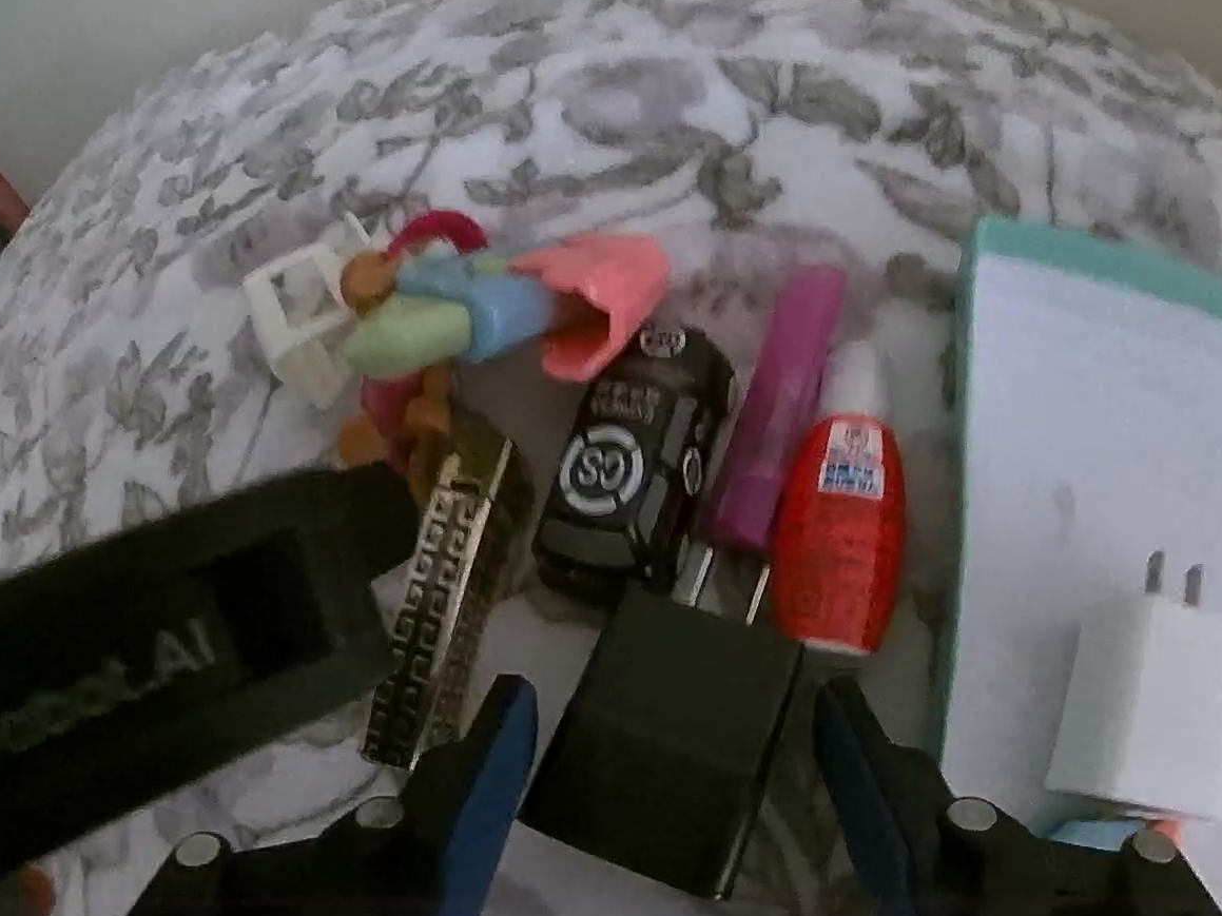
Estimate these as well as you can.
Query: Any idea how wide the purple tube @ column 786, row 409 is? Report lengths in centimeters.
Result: 1.8 cm
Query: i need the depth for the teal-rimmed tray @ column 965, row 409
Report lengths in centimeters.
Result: 12.4 cm
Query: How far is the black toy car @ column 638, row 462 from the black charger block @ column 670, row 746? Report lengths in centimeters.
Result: 5.8 cm
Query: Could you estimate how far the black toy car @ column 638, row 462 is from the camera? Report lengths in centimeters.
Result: 13.4 cm
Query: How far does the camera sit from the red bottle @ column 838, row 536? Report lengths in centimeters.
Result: 13.0 cm
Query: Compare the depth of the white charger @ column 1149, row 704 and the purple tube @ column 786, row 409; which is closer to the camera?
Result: the white charger
